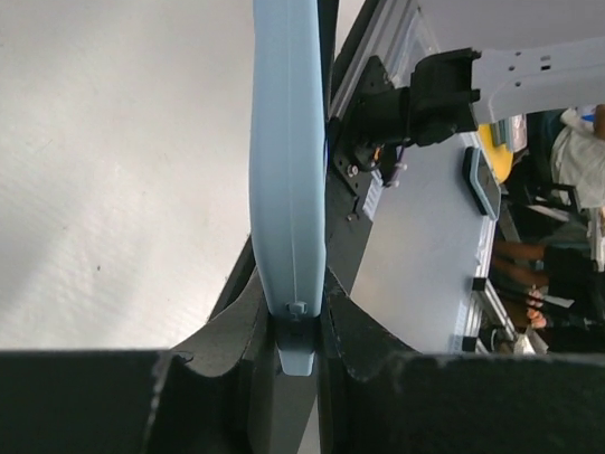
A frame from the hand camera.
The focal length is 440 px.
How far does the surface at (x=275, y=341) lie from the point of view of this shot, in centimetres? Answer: approx. 10.4 centimetres
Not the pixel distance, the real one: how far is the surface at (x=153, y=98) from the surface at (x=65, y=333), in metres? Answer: approx. 0.174 metres
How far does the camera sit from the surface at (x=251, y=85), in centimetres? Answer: approx. 40.5 centimetres
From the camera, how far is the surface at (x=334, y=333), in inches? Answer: approx. 3.5 inches
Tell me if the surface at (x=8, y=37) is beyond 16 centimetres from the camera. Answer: yes
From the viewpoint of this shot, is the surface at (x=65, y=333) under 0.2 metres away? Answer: no
